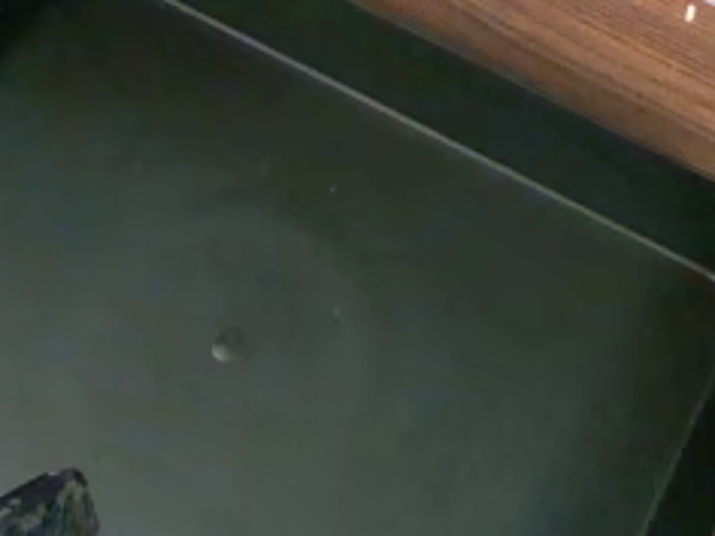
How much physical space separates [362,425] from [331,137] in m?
0.085

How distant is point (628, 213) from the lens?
0.907ft

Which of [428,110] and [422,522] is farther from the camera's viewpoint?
[428,110]

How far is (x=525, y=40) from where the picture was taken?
1.009 ft

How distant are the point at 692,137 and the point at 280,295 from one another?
0.433 feet

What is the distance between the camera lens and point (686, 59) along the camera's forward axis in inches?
11.78

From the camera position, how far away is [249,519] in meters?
0.276

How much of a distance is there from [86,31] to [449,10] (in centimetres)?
11.1

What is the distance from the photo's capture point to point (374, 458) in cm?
27.6

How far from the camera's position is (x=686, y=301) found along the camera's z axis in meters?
0.275

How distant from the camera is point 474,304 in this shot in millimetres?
284

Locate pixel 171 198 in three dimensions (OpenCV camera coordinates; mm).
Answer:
(-52, -21, 304)

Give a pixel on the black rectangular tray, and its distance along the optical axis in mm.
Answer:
(225, 322), 292 mm

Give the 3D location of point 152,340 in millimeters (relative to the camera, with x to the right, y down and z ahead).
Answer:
(-53, 19, 293)

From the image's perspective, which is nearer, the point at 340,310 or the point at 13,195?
the point at 340,310

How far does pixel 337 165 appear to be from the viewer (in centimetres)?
30.0

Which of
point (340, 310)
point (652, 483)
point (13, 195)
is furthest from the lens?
point (13, 195)

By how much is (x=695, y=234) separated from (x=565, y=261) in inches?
1.53
